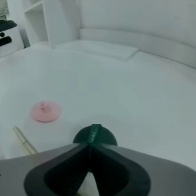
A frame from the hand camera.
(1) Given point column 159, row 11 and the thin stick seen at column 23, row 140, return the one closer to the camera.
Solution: the thin stick seen at column 23, row 140
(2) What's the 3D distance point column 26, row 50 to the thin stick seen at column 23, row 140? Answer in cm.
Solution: 61.1cm
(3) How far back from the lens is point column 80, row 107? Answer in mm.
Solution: 178mm
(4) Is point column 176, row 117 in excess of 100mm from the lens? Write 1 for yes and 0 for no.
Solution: 1
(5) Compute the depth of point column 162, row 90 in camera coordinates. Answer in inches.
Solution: 8.8in
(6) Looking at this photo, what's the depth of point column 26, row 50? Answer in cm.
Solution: 49.6cm
